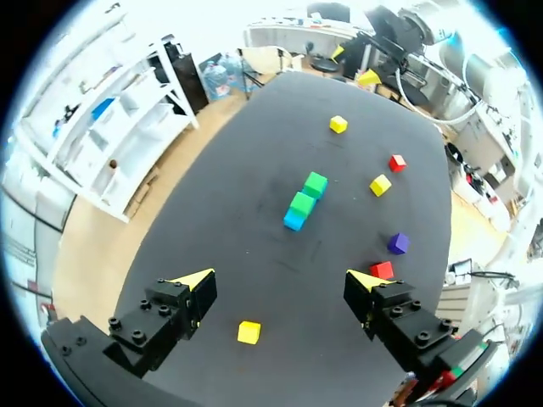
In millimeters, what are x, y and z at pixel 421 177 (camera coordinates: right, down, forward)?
(377, -79, 362)

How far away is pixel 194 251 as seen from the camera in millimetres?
317

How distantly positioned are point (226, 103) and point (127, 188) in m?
1.30

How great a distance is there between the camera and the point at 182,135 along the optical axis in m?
1.47

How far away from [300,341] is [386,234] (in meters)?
0.26

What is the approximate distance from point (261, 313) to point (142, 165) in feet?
4.97

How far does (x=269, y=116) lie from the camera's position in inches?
18.00

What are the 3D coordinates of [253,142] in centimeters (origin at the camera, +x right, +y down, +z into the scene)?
(-6.6, -16.2, 41.9)

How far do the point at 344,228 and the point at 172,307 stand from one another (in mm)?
314

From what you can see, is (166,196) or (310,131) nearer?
(310,131)

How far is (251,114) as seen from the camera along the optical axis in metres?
0.47

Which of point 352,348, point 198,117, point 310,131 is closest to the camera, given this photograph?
point 352,348

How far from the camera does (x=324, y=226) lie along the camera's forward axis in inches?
12.87

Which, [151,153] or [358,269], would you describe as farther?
[151,153]

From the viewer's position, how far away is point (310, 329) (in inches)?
9.96

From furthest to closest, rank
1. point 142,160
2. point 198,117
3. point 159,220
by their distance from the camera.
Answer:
point 198,117 > point 142,160 > point 159,220

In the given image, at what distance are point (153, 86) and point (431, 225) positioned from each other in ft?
5.64

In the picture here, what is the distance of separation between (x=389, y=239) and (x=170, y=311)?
369 millimetres

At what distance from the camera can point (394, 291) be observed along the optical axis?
64mm

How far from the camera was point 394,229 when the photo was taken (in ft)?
1.03

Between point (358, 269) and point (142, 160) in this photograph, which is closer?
point (358, 269)

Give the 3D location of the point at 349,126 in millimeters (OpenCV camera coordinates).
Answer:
(192, -223, 432)

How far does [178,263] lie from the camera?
0.31 meters
